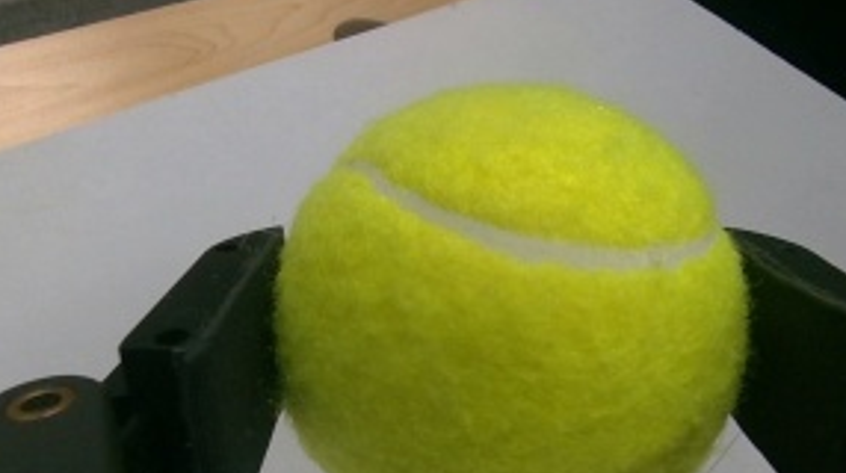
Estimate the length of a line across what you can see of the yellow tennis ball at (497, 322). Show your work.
Actual size: about 6.9 cm
Opposite edges: (276, 322), (746, 322)
Size in pixels = 746 - 276 = 470 px
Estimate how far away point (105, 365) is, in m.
0.228
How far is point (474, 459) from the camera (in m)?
0.082
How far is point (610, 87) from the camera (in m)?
0.407
